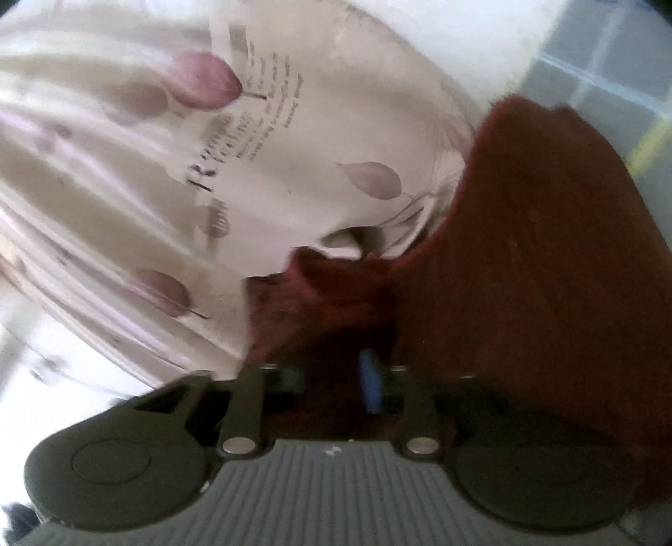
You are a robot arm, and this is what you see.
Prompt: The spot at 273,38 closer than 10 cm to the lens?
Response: no

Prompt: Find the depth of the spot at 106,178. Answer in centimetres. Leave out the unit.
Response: 49.9

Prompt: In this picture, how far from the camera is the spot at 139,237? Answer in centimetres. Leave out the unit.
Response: 53.6

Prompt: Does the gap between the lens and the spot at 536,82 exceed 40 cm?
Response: no

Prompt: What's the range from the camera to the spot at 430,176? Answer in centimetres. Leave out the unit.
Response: 37.6

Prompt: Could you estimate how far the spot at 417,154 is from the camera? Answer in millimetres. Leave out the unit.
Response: 360

